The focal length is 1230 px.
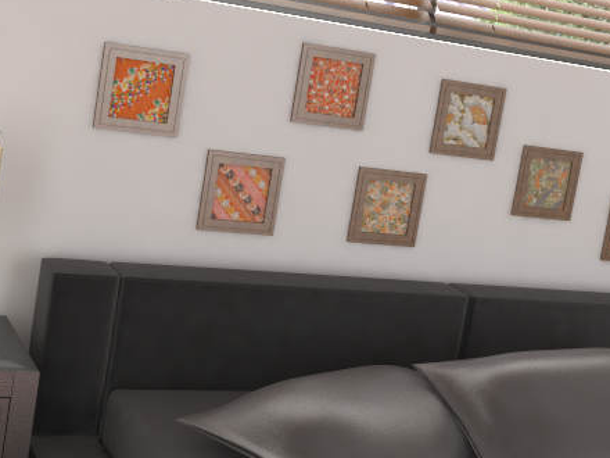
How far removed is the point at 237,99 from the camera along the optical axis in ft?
9.93

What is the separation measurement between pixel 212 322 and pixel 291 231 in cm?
36

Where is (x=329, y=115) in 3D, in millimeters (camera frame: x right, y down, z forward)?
(62, -287, 3119)

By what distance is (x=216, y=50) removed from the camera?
9.78ft

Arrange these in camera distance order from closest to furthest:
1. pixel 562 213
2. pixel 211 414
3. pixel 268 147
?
1. pixel 211 414
2. pixel 268 147
3. pixel 562 213

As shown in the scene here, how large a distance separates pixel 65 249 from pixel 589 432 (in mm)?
1279

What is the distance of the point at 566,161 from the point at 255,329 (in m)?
1.06

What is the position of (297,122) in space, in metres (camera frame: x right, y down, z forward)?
(-0.02, -0.27, 3.10)

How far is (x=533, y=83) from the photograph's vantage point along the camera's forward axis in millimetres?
3338

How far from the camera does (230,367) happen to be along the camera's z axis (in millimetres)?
2975

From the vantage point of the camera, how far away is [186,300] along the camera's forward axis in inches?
114

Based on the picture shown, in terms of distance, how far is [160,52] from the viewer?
292cm

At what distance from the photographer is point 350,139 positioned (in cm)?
317

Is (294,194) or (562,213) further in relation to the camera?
(562,213)

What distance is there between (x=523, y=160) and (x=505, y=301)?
1.35 feet

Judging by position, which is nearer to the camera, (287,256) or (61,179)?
(61,179)

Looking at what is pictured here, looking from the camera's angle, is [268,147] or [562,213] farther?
[562,213]

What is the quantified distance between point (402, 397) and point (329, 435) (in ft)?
0.89

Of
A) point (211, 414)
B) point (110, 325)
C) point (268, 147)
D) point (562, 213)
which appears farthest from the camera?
point (562, 213)

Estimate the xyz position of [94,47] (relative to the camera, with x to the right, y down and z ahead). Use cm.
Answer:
(-48, -42, 287)

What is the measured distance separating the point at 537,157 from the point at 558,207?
17 cm

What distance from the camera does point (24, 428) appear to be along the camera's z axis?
2.55 metres

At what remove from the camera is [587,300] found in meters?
3.36
